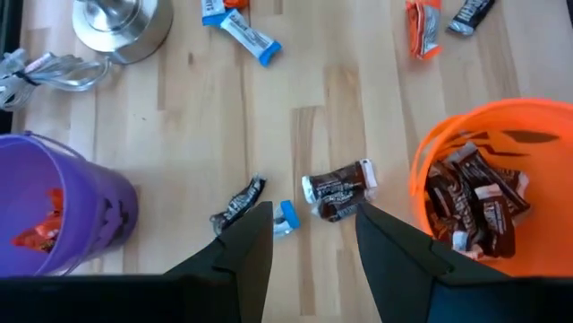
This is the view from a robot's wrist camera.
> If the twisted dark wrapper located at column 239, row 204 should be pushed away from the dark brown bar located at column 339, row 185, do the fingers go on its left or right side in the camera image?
right
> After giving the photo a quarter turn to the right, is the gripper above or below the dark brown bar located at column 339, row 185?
above
